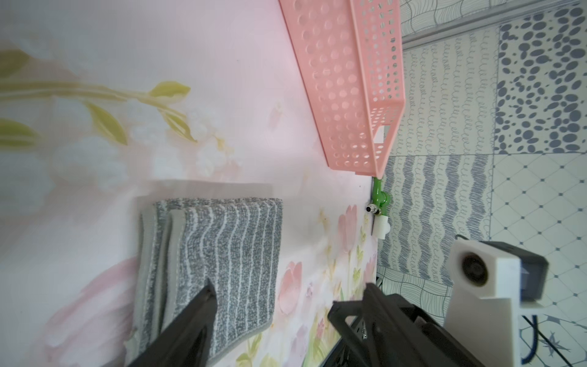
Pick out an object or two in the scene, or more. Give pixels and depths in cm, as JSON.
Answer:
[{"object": "cloth", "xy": [222, 248], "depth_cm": 17.3}]

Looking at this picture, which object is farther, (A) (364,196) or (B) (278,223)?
(A) (364,196)

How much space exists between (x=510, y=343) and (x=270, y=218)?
0.203 metres

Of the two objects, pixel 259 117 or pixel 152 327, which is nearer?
pixel 152 327

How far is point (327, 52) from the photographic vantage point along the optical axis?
0.801 feet

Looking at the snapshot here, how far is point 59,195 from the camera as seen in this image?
113 mm

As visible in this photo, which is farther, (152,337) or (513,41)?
(513,41)

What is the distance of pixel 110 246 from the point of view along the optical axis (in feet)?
0.429

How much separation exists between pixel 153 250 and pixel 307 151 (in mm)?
217

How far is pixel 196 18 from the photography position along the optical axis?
168 mm

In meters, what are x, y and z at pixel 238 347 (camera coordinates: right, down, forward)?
(-0.054, 0.166, 0.217)

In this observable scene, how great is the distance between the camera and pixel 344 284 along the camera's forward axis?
0.441 m

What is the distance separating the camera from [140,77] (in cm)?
14.0

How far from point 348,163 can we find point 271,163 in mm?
143

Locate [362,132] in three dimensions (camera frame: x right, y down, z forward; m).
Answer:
(0.099, -0.059, 0.280)

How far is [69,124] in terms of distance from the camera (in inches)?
4.51

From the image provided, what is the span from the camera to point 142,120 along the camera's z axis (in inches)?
5.59

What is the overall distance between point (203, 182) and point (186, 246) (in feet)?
0.177
